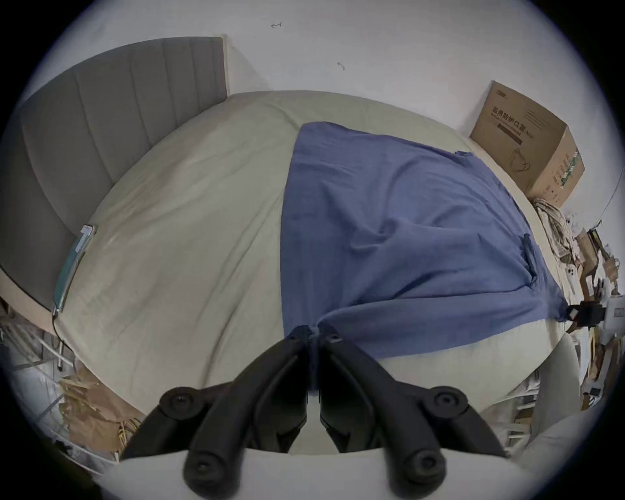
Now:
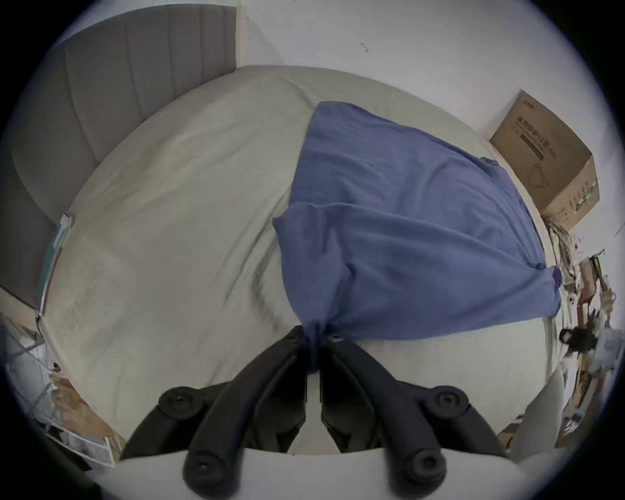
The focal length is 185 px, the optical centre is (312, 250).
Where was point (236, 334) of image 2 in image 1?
[247, 292]
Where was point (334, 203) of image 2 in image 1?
[317, 200]
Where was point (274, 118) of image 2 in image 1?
[267, 141]
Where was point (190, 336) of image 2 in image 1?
[211, 298]
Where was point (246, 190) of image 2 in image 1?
[250, 195]
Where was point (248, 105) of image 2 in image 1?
[244, 131]
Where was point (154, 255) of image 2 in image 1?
[180, 245]
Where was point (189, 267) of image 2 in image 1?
[210, 250]
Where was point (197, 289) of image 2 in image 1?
[216, 264]
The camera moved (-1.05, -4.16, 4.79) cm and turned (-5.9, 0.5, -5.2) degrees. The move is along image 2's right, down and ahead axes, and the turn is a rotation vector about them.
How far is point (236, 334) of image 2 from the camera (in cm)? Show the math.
Match in image 1: (247, 292)
Lens distortion: too large to triangulate
Depth by eye: about 11.1 cm
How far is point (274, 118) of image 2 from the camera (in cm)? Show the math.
Match in image 1: (267, 141)
Lens distortion: too large to triangulate
Depth by eye: about 24.0 cm
